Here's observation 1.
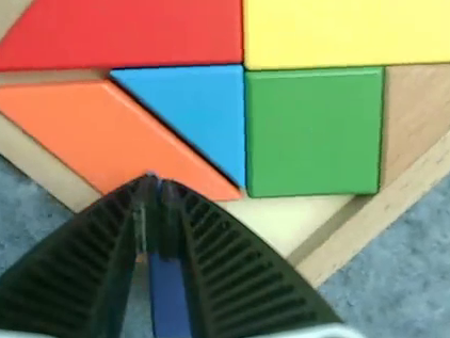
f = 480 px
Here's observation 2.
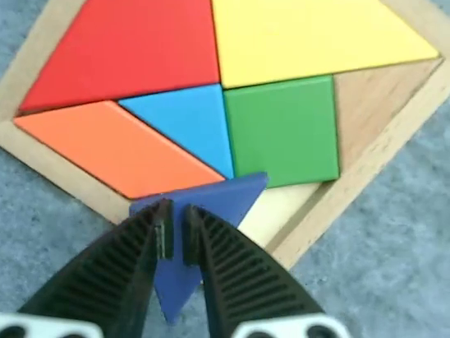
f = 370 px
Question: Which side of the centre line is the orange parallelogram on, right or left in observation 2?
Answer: left

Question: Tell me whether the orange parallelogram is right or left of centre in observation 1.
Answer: left

